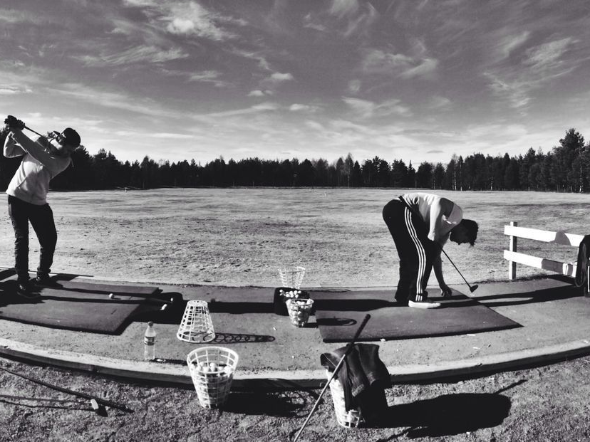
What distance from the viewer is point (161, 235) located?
15006 mm

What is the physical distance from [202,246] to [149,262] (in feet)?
9.28

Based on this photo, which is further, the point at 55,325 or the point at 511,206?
the point at 511,206

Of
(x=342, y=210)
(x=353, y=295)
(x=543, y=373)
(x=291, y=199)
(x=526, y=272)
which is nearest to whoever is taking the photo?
(x=543, y=373)

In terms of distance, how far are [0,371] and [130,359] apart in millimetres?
1100

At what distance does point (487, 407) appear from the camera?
3.48 metres

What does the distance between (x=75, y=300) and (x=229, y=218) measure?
17.1 m

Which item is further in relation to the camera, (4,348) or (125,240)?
(125,240)

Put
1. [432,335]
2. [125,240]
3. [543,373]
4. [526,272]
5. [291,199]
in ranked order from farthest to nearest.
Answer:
[291,199]
[125,240]
[526,272]
[432,335]
[543,373]

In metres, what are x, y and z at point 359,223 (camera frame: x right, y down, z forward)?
(3.09, 0.11, 21.02)

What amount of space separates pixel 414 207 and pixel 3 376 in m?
4.72

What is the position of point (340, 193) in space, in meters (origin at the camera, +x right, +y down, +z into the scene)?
(7.26, -4.19, 69.17)

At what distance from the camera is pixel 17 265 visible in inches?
257

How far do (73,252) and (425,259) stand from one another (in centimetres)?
885

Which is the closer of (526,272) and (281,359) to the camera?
(281,359)

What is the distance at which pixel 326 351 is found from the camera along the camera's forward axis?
4.55 metres

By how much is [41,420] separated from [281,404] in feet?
5.76

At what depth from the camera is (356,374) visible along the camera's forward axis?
129 inches

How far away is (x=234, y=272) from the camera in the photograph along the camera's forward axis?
29.4 ft

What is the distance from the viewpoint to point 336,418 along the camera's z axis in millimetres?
3405

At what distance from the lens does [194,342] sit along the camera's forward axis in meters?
4.77

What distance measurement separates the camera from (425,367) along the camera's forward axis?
4.03 m

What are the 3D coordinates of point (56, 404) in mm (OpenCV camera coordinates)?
(-1850, 1436, 3620)
